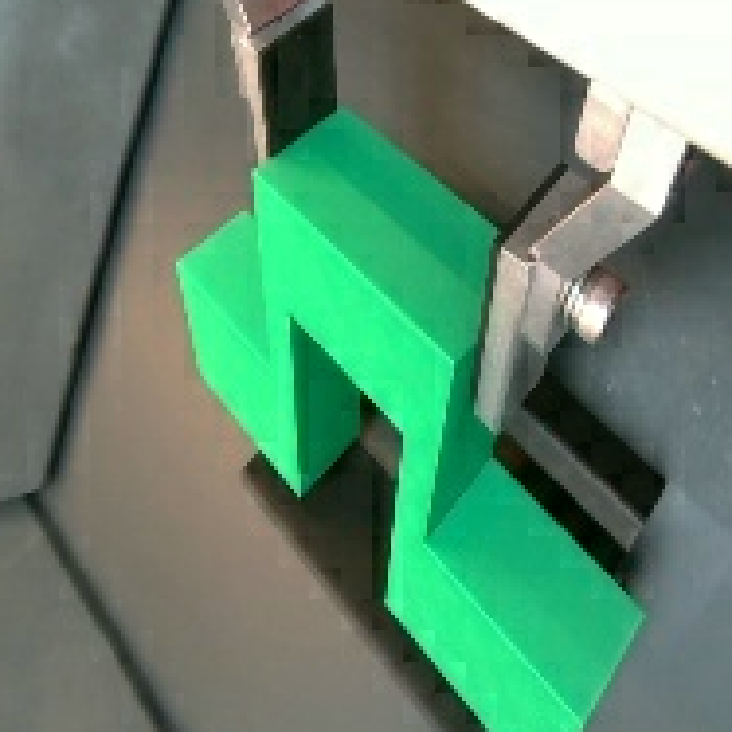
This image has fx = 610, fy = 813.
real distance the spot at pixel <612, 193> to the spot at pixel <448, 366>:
4.0 cm
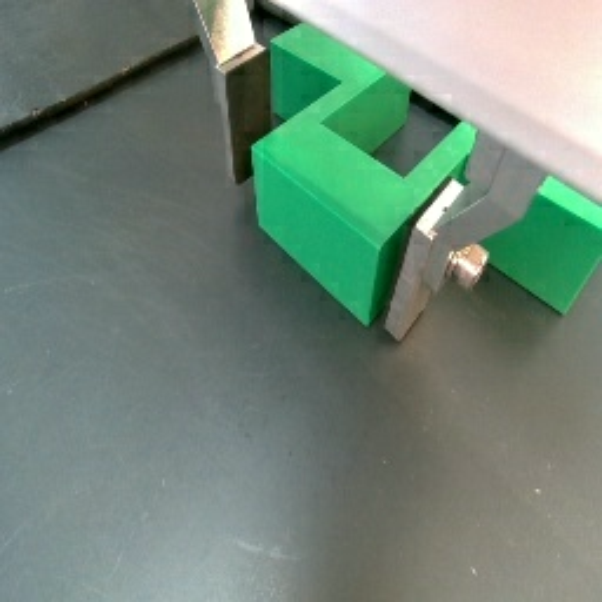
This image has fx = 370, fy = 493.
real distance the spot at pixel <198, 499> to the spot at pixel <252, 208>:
9.9 cm
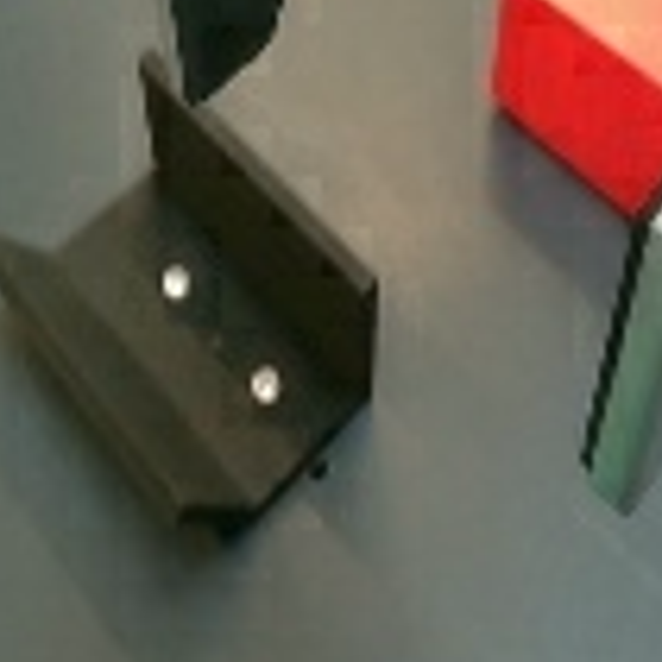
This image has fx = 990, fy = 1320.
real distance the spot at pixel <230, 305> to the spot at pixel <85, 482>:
7.3 cm
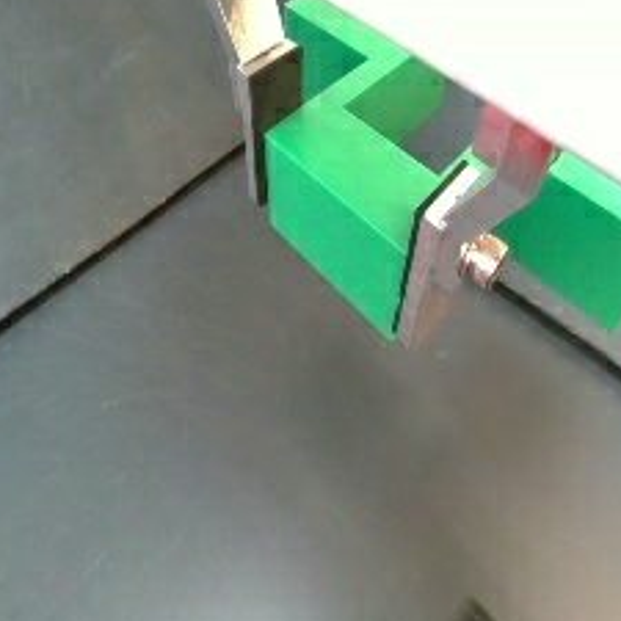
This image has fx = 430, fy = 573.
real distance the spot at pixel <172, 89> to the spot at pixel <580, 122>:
31.6 cm
